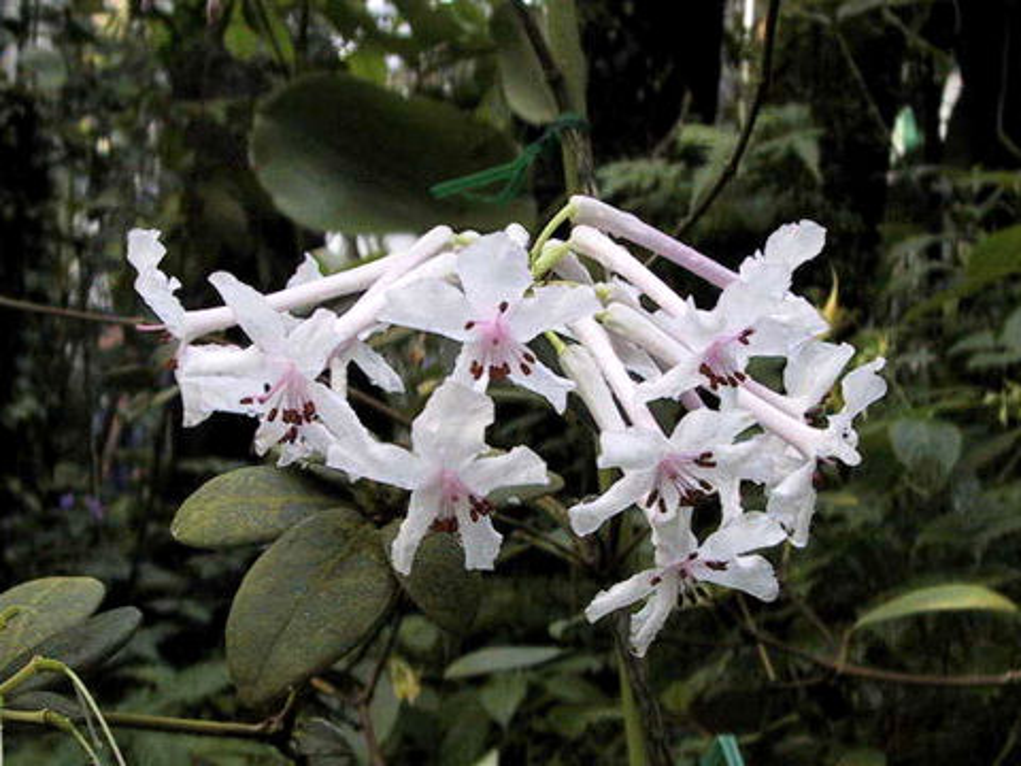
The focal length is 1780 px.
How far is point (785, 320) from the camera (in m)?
0.32
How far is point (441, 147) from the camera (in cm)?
51.9
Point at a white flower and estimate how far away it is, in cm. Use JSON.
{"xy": [443, 473], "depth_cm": 31.5}
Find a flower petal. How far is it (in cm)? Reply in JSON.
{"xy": [156, 279], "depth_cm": 34.1}
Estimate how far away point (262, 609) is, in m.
0.34
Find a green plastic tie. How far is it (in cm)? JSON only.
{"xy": [507, 169], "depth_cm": 39.1}
